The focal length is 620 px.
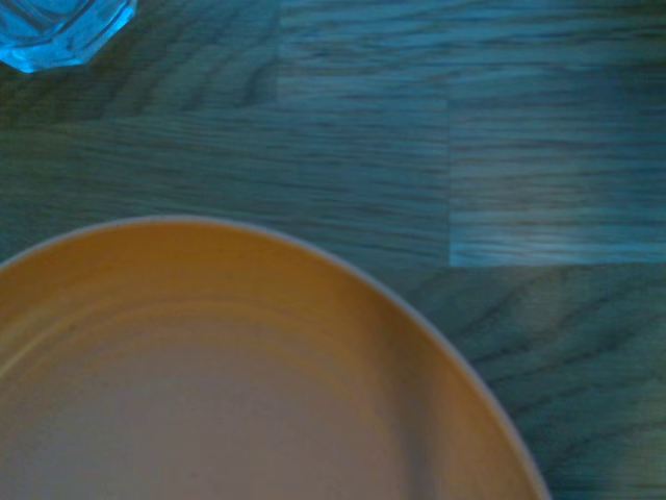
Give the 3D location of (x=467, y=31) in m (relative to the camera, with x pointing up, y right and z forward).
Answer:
(0.057, 0.033, 0.162)

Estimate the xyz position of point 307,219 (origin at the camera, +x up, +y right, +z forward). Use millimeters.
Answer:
(9, -9, 165)

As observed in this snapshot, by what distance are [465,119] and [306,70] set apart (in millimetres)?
46

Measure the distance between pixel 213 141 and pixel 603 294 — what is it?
109mm

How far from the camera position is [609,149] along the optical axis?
149 millimetres

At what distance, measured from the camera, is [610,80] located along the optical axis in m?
0.151

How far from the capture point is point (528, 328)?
0.146 meters

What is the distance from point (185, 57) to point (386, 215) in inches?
3.06

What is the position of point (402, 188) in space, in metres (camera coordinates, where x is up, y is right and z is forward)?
(0.017, 0.015, 0.160)

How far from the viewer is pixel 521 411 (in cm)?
14.4

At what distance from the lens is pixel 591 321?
143 mm

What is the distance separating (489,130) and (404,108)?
23mm

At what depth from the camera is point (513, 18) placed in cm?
16.0

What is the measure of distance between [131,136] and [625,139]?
0.133 metres

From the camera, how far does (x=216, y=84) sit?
0.179 metres

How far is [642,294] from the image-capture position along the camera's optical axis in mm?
142

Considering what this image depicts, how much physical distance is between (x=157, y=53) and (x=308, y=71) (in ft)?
0.158

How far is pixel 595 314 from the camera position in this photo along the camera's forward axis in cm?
14.3
